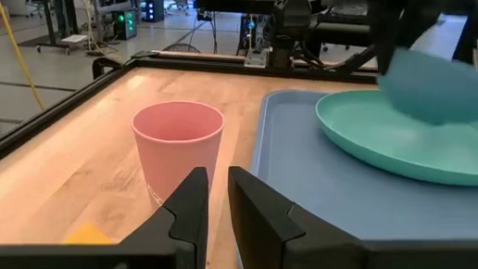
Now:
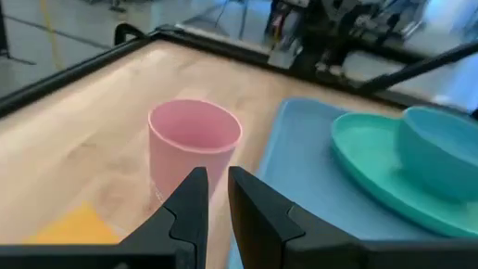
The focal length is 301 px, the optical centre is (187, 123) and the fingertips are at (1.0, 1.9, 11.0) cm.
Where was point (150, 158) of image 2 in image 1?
[142, 164]
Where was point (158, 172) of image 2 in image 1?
[152, 174]
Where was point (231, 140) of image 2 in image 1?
[216, 129]
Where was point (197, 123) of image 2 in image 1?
[182, 122]
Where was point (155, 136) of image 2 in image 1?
[140, 137]
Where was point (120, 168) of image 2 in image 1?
[117, 187]
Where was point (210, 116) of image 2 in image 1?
[192, 112]
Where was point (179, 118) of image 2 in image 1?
[162, 118]
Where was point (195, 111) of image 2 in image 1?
[177, 110]
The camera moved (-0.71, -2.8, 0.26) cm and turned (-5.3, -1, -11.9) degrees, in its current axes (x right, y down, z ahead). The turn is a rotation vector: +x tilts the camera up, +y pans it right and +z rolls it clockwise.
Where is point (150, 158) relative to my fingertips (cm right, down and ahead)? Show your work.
In image 1: (142, 164)
Lens distortion: small
Without the rotation = (142, 164) rotated by (5.3, 1, 11.9) degrees = (143, 127)
Parallax in y = 127 − 158 = -31 px
Pixels from centre = 127 − 123 = 4 px
Depth = (focal length × move down − pixels from centre × move ahead) ÷ parallax = (301 × (-2.8) − 4 × 0.26) ÷ (-31) = (-842.8 − 1.04) ÷ (-31) = -843.84 ÷ (-31) = 27.2 cm
Right of the camera = (x − centre x) × depth ÷ focal length = (150 − 187) × 27.2 ÷ 301 = -3.3 cm
Down from the camera = (y − centre y) × depth ÷ focal length = (158 − 123) × 27.2 ÷ 301 = 3.2 cm
From the fingertips = (right, down, depth) − fingertips = (-3.3, 3.2, 27.2) − (1.0, 1.9, 11.0) = (-4.3, 1.3, 16.2) cm
Between the fingers? no
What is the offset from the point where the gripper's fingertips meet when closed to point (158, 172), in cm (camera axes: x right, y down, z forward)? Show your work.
In image 1: (152, 174)
Lens distortion: small
Without the rotation = (152, 174) rotated by (5.3, 1, 11.9) degrees = (151, 138)
Parallax in y = 138 − 172 = -34 px
Pixels from centre = 138 − 123 = 15 px
Depth = (focal length × move down − pixels from centre × move ahead) ÷ parallax = (301 × (-2.8) − 15 × 0.26) ÷ (-34) = (-842.8 − 3.9) ÷ (-34) = -846.7 ÷ (-34) = 24.9 cm
Right of the camera = (x − centre x) × depth ÷ focal length = (158 − 187) × 24.9 ÷ 301 = -2.4 cm
Down from the camera = (y − centre y) × depth ÷ focal length = (172 − 123) × 24.9 ÷ 301 = 4.1 cm
From the fingertips = (right, down, depth) − fingertips = (-2.4, 4.1, 24.9) − (1.0, 1.9, 11.0) = (-3.4, 2.2, 13.9) cm
Between the fingers? no
